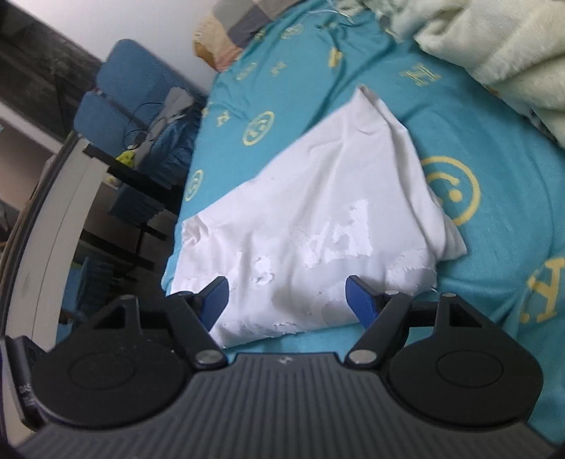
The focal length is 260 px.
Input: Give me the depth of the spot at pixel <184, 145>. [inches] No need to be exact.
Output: 42 inches
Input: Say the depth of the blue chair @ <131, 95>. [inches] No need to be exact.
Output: 45 inches
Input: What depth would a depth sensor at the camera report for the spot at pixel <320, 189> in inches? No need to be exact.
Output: 9 inches
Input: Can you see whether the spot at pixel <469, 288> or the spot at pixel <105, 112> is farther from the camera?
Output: the spot at pixel <105, 112>
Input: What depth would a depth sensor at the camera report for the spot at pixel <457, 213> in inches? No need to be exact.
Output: 7 inches
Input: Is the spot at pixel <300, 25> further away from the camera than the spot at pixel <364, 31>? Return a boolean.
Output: true
